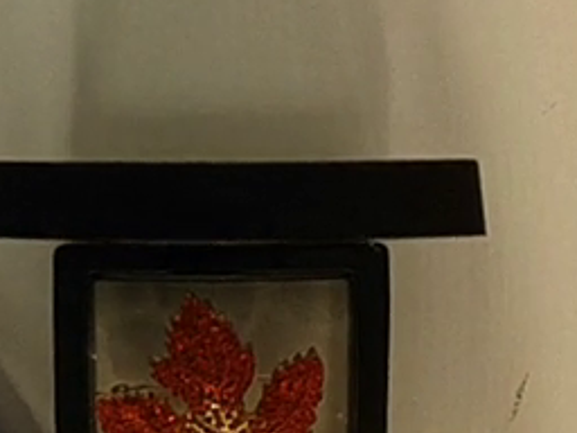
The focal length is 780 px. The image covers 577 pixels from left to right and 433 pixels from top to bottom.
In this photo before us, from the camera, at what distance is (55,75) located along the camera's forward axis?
0.167 metres

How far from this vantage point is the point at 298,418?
0.523ft

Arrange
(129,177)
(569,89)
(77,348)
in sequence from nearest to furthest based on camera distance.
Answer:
(129,177) < (77,348) < (569,89)

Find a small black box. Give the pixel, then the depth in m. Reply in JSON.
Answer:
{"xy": [73, 398], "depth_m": 0.156}

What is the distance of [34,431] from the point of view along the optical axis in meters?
0.163

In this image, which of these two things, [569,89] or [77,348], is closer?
[77,348]

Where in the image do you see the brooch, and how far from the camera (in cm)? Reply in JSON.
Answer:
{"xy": [212, 411], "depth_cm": 15.7}

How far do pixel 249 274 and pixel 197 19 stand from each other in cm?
5.9

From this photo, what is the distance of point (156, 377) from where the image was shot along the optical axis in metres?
0.157

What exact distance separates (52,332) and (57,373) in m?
0.012

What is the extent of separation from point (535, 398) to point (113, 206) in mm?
119

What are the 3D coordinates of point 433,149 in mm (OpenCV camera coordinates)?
(33, -15, 174)

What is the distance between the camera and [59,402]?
0.156 meters

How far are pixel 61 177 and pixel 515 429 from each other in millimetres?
124

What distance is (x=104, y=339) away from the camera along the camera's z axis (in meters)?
0.157

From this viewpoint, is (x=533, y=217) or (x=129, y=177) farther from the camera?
(x=533, y=217)

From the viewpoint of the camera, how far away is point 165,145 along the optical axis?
0.169m

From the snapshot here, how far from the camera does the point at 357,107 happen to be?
17.3 cm

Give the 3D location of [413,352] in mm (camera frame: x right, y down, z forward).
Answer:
(28, 31, 171)
